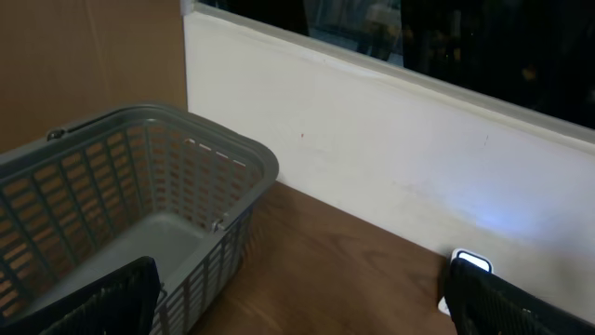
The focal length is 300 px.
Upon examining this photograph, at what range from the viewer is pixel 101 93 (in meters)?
0.556

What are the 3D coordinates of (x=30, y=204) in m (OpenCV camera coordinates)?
(-0.362, 0.048, 0.400)

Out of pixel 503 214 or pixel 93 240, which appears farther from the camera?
pixel 503 214

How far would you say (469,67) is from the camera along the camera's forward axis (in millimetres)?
546

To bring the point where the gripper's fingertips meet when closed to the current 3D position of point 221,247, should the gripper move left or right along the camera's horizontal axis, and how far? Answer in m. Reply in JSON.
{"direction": "left", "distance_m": 0.099}

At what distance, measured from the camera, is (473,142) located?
1.879ft

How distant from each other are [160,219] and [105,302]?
0.630 m

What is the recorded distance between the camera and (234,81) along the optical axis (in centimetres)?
71.8

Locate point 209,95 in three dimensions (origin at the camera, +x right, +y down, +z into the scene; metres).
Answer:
(-0.231, -0.186, 0.771)

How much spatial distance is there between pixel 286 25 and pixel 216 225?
47.4 centimetres

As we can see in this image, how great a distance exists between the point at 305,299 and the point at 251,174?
282 mm

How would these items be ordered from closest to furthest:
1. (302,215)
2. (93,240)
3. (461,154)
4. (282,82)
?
(93,240) < (461,154) < (282,82) < (302,215)

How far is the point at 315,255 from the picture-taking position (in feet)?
2.197

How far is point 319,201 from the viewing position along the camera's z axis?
0.804m

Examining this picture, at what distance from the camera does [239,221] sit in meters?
0.386

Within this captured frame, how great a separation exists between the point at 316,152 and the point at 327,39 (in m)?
0.253

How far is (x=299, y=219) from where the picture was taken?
742 mm

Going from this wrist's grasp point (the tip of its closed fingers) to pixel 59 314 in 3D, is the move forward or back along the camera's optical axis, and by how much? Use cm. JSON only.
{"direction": "back", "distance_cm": 3.4}

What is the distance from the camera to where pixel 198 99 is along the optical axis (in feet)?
2.595

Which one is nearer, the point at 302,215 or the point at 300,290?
the point at 300,290

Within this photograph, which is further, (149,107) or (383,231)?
(383,231)

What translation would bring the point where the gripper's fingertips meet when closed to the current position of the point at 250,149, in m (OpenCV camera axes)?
(-0.076, -0.063, 0.377)

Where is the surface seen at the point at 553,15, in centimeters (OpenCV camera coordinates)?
(39.3, -23.7, 46.4)

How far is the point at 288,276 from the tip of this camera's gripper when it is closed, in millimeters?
555

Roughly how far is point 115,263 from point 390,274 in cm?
55.6

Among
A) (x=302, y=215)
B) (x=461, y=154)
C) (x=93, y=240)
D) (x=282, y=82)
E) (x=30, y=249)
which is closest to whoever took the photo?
(x=30, y=249)

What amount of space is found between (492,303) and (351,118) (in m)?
0.599
